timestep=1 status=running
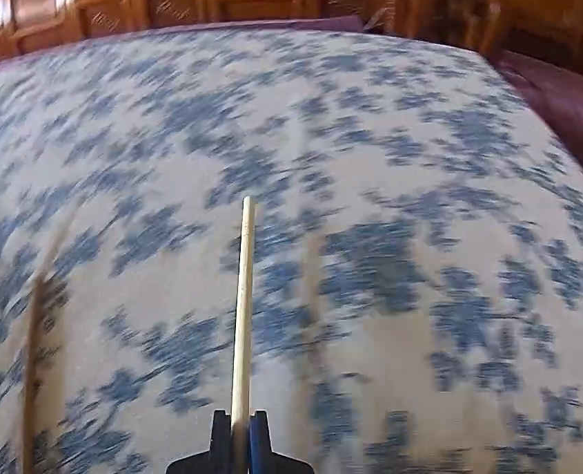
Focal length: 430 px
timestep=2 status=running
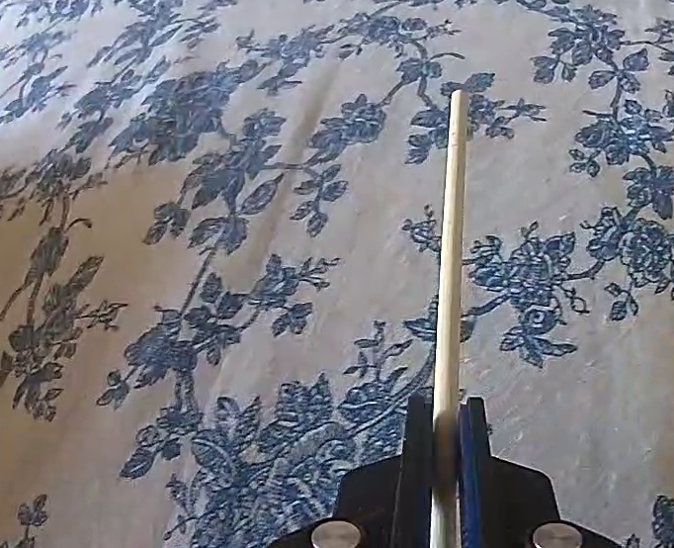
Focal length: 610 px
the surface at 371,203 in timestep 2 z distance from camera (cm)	19.6
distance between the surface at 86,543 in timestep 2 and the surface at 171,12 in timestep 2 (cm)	28.0
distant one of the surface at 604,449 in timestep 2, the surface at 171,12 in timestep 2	surface at 171,12 in timestep 2
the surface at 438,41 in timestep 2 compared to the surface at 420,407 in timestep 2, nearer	surface at 420,407 in timestep 2
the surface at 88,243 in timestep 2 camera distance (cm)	21.2
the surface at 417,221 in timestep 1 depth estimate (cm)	22.8
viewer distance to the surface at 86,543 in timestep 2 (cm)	14.4
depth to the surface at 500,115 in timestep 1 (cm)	36.1
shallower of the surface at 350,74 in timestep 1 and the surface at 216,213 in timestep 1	surface at 216,213 in timestep 1
